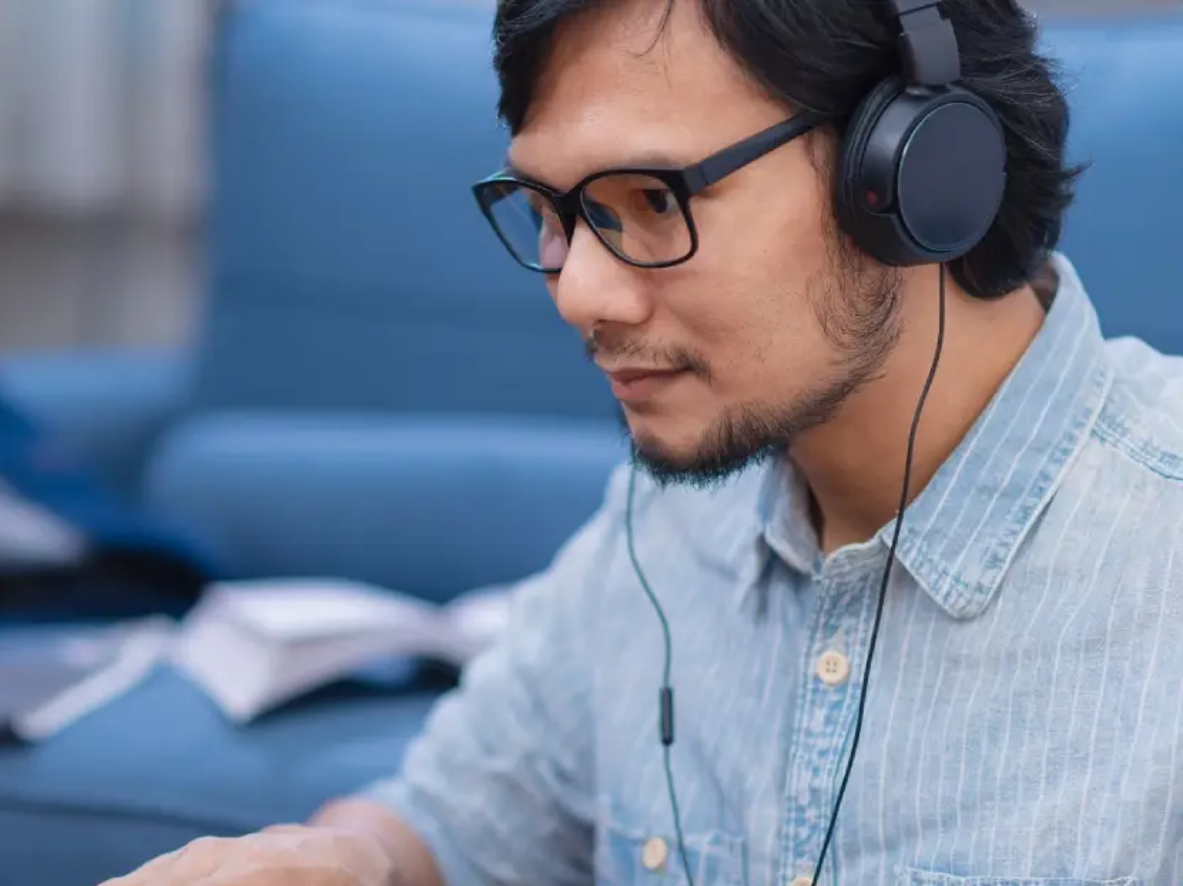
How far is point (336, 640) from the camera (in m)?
1.900
